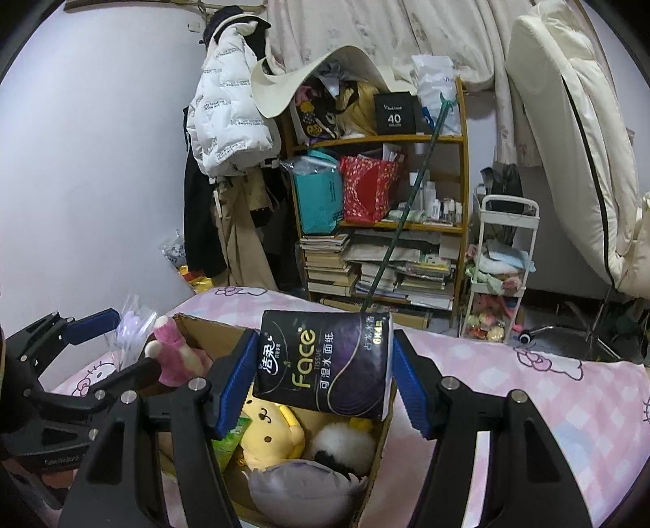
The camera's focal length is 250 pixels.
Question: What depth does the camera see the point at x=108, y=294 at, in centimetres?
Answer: About 85.2 cm from the camera.

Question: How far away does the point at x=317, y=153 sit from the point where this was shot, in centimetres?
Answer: Its depth is about 89.4 cm.

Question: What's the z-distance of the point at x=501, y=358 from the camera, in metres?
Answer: Roughly 0.281 m from the viewpoint.

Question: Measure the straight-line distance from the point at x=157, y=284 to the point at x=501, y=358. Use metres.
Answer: Around 1.358 m, point to point.

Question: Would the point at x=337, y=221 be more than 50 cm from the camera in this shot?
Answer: yes

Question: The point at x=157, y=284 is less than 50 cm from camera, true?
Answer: no

